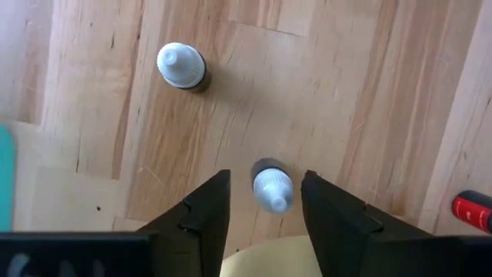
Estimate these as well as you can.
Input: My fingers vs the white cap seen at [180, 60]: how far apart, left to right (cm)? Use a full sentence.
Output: The TCP must translate sideways to align with the white cap seen at [180, 60], by 3.4 centimetres left.
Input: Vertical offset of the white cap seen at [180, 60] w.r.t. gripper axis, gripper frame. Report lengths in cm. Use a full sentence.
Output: In the gripper's frame, the white cap seen at [180, 60] sits relative to its pointing line, up or down, at 5.2 centimetres up.
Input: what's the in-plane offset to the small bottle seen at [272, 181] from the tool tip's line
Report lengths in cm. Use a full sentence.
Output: In the wrist camera view, aligning the jaws with the small bottle seen at [272, 181] takes a move of 0.0 centimetres right and 0.4 centimetres up.
